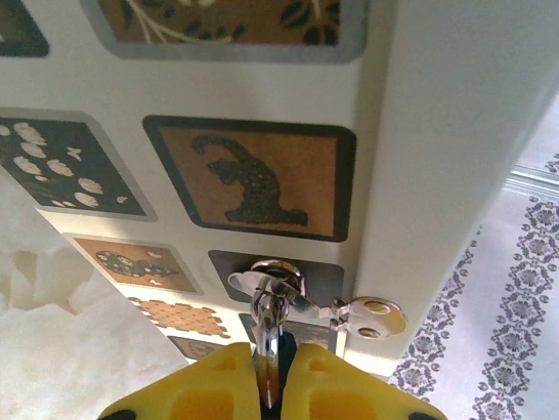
Tell me the distance from the viewpoint to the patterned card near (254,177). About 5.8 cm
The spot at pixel (204,405) to the patterned card near (254,177), how far? About 4.3 cm
The latch near (373,316) is how far from the spot at pixel (371,349)? About 2.0 cm
Tell me if the latch near (373,316) is beyond 20 cm from the camera. Write 1 for yes and 0 for no. 0
Determine the distance from the spot at pixel (73,333) to the spot at pixel (271,320). About 12.9 cm
the depth at the spot at pixel (58,341)? About 15.9 cm
